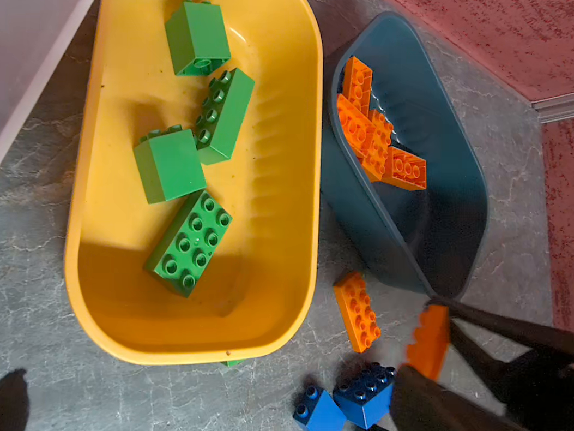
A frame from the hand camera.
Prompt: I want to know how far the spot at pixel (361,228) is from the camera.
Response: 0.358 m.

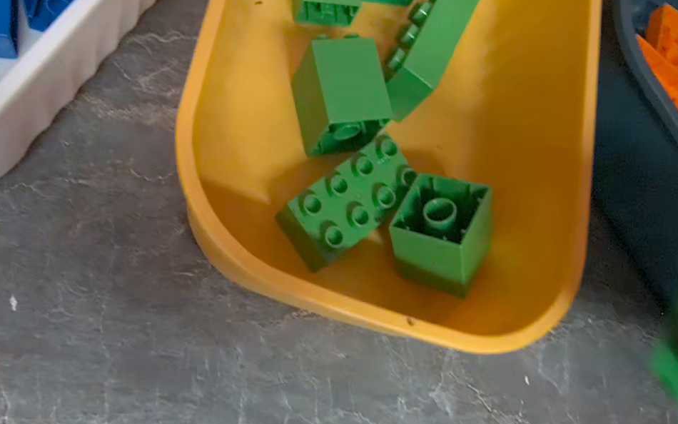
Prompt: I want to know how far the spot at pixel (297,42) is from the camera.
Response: 0.264 m.

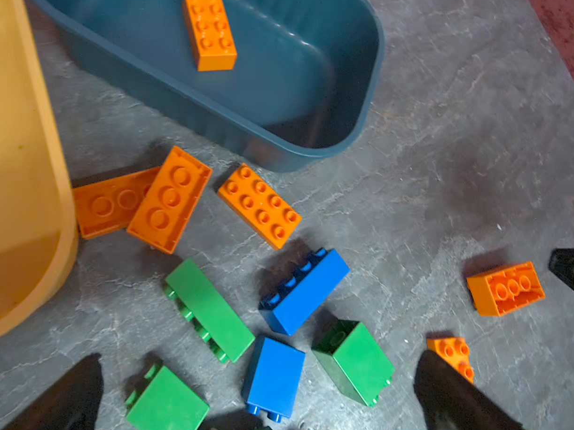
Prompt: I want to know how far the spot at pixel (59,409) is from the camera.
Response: 0.073 m.

